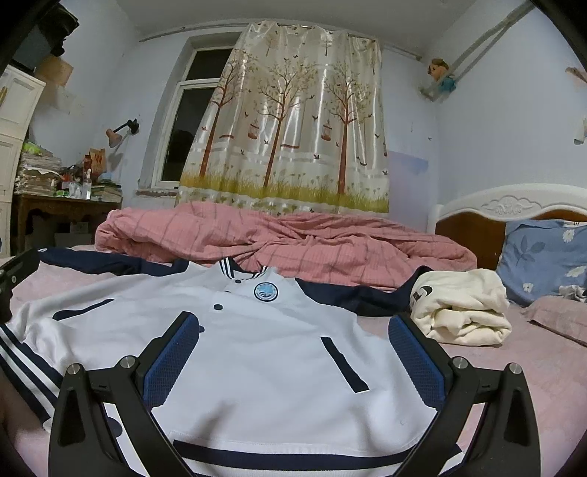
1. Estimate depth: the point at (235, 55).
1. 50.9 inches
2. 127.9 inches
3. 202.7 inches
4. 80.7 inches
1. 50.9 inches
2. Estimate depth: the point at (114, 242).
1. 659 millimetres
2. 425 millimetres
1. 659 millimetres
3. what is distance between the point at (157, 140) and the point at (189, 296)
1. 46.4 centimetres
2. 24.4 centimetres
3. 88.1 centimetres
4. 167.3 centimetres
4. 167.3 centimetres
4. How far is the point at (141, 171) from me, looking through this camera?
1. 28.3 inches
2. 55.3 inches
2. 55.3 inches
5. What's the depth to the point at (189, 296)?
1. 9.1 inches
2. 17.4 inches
2. 17.4 inches
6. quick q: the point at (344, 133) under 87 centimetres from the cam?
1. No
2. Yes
1. No
